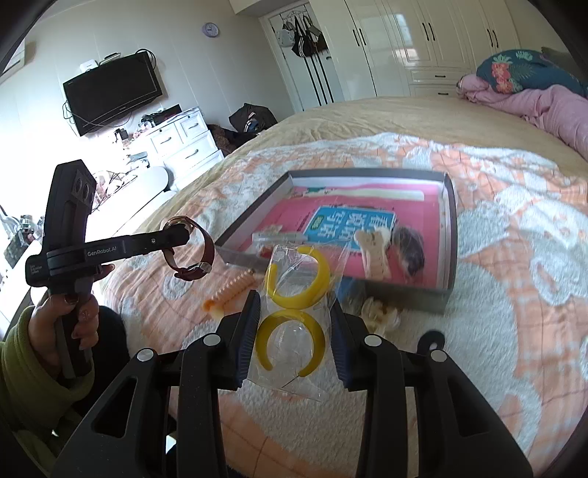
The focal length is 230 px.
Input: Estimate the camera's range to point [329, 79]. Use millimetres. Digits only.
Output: 2584
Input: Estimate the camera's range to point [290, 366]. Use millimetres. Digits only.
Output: 103
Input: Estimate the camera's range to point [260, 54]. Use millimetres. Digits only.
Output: 2285
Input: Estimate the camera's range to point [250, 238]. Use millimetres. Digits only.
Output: 361
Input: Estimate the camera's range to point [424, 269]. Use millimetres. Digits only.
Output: 217
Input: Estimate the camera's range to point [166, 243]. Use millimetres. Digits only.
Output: 191
